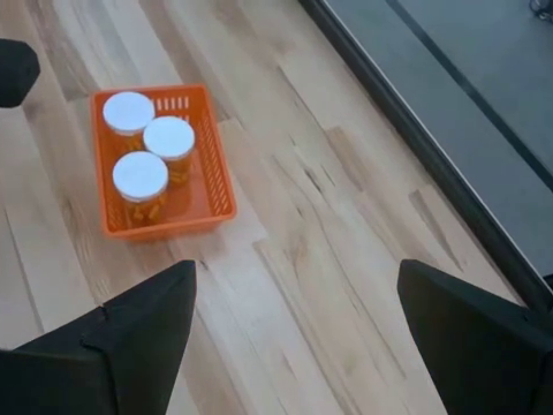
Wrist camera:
How far forward is the orange basket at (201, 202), measured from the fingertips along where the gripper points in centimetres? Return JSON.
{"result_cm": 27.0}
How distant is the white cap at (139, 168) from the gripper fingertips in centimetres? Return JSON.
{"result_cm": 24.4}
Is the orange basket right of the gripper or left of it? Return JSON.
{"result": "left"}
